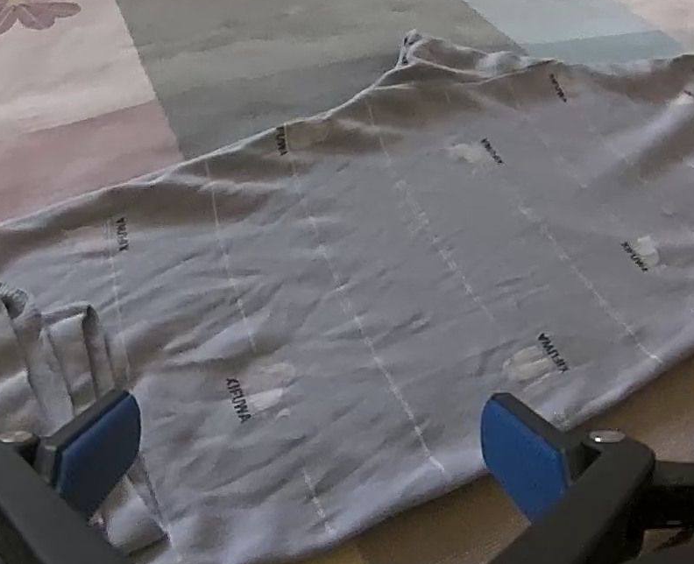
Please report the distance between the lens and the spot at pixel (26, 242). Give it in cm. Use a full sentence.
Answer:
In this image, the depth of the spot at pixel (26, 242) is roughly 23.8 centimetres.
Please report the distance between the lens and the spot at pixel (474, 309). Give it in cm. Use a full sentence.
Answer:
In this image, the depth of the spot at pixel (474, 309) is roughly 25.6 centimetres.
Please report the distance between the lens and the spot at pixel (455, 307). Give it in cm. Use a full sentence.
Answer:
In this image, the depth of the spot at pixel (455, 307) is roughly 25.5 centimetres.
